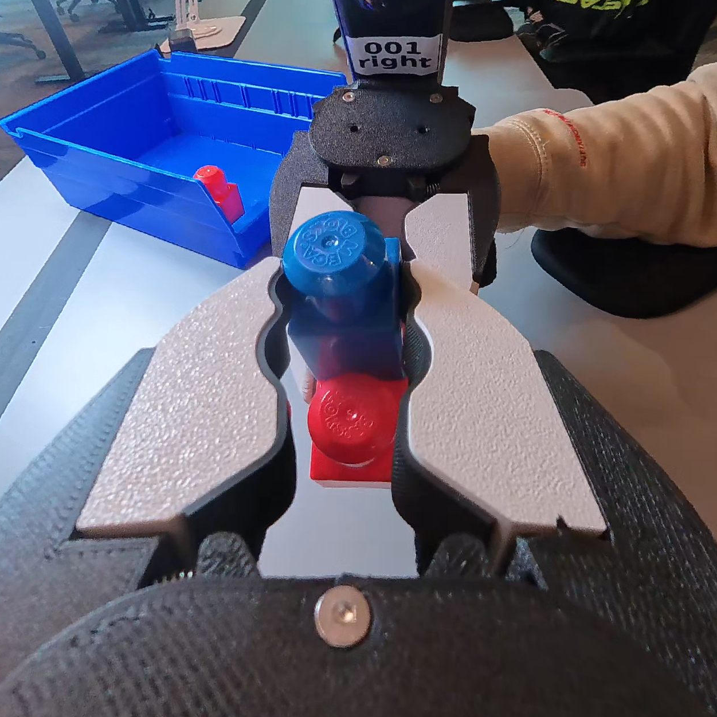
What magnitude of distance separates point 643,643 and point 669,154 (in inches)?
13.98

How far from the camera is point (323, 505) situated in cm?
28.7

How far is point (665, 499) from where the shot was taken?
71 mm

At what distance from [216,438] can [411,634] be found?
0.133 feet

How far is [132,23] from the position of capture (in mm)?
3295

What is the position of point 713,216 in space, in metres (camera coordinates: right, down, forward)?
(0.264, -0.107, 0.341)

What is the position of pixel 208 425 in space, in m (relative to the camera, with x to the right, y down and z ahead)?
(-0.025, 0.011, 0.078)

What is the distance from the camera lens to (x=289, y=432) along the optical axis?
0.08 metres

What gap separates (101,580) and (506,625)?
0.05m

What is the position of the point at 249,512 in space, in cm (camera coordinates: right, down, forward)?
(-1.7, 2.3, 7.3)

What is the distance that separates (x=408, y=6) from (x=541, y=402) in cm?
15.1

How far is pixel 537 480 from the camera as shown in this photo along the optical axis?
0.238 ft

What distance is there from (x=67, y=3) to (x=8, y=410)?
5299 mm

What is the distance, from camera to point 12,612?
5.6 centimetres

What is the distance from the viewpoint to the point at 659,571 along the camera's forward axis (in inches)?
2.48

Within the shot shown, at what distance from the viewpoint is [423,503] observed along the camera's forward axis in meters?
0.08

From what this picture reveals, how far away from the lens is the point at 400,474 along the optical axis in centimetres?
7.8
